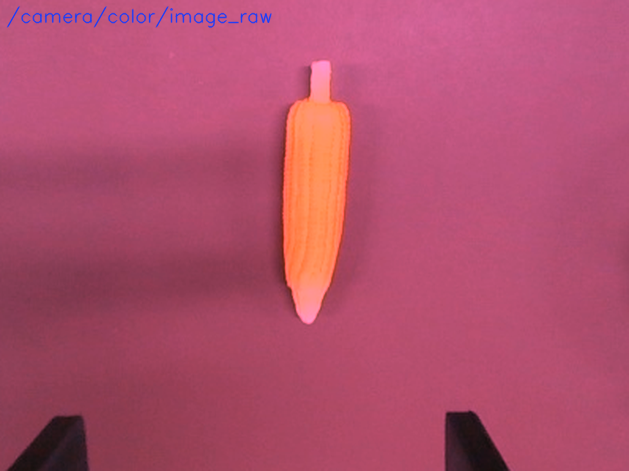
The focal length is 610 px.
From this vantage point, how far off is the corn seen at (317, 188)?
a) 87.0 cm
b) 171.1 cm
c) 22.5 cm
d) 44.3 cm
d
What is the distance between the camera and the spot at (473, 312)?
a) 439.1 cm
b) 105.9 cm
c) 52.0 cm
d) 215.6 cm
c
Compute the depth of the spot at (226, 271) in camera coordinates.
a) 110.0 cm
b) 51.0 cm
b
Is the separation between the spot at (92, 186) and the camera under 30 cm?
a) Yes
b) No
b
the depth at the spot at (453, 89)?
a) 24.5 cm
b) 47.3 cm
b
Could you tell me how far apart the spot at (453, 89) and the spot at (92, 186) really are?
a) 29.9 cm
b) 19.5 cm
a
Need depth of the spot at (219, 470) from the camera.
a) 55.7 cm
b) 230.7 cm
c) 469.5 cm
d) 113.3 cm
a
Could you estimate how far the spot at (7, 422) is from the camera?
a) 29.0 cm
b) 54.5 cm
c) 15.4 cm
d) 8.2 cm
b
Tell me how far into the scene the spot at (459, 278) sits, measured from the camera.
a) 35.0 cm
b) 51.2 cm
b
